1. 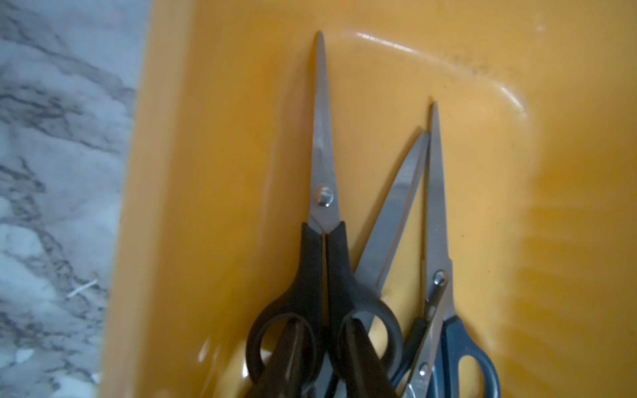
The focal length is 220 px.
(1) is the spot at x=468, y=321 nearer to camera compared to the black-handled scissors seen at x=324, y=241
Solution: no
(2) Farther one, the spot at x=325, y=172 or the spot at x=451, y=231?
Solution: spot at x=451, y=231
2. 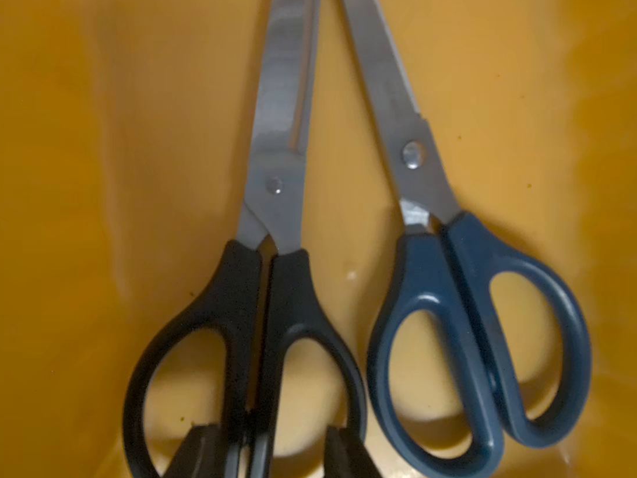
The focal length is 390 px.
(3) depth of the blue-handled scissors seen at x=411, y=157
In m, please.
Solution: 0.120
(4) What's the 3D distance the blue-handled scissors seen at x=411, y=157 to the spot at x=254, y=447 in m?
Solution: 0.090
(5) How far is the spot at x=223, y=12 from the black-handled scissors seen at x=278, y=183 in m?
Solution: 0.049
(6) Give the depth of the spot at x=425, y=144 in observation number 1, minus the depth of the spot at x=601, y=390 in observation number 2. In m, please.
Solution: -0.028
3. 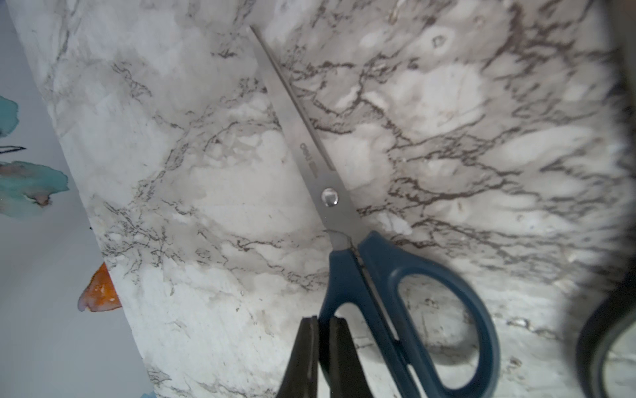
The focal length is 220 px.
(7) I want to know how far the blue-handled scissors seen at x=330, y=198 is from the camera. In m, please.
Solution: 0.098
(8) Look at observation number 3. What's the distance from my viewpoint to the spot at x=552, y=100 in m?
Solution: 0.067
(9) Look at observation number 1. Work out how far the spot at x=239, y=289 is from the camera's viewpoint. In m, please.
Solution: 0.103
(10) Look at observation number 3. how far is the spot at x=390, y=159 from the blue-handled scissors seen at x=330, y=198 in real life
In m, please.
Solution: 0.029
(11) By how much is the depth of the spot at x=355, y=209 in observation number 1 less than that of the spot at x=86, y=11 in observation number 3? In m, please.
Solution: 0.040
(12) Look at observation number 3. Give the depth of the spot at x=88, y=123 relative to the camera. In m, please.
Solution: 0.173
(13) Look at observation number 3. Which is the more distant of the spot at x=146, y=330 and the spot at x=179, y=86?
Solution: spot at x=146, y=330
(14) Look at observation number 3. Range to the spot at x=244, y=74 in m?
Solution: 0.108
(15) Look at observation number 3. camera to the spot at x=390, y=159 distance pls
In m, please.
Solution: 0.089
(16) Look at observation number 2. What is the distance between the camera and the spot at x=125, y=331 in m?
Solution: 0.111
